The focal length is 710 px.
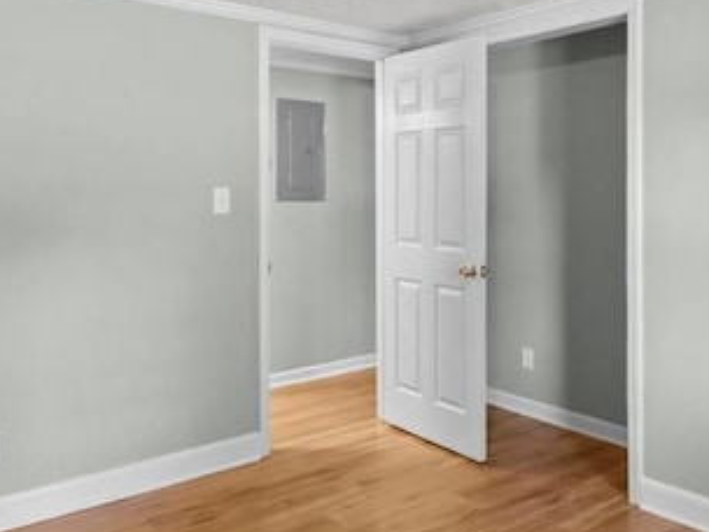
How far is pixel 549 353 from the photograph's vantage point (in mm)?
4119

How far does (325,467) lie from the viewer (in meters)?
3.49

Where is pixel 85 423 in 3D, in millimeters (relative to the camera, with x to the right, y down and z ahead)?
(-1134, 661, 3083)

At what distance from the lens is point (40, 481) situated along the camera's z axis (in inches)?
118

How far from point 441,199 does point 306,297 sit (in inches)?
72.0

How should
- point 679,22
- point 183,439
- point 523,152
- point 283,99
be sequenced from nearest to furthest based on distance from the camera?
point 679,22 < point 183,439 < point 523,152 < point 283,99

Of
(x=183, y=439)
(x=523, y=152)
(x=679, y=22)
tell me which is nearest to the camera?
(x=679, y=22)

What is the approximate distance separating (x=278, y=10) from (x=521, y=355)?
2421 millimetres

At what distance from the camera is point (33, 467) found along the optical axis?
9.75 feet

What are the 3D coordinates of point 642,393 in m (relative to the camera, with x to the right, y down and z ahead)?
(1.23, 0.54, 2.99)

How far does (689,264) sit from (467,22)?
66.1 inches

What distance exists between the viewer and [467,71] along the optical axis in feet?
11.1

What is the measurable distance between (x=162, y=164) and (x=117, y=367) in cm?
92

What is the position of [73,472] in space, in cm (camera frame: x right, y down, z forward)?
(-117, 86, 307)

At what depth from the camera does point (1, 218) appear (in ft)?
9.31

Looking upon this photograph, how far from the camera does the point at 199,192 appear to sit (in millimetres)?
3346

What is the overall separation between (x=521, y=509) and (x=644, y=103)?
5.81ft

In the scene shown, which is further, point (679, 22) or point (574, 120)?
point (574, 120)

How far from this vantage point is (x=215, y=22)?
332 cm

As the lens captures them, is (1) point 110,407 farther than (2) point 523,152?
No

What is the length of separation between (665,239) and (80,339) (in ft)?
8.12

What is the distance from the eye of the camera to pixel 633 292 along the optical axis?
2990mm

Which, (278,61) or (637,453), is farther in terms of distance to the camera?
(278,61)
